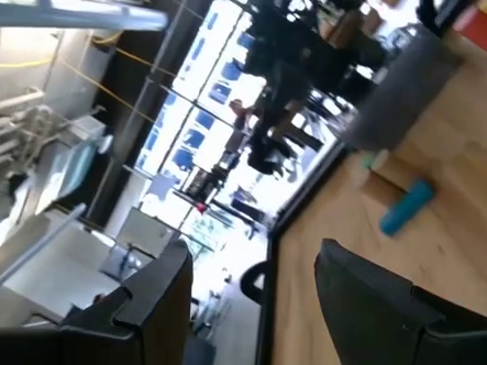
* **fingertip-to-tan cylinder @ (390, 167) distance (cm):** 37.0
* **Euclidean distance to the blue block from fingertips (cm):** 34.3
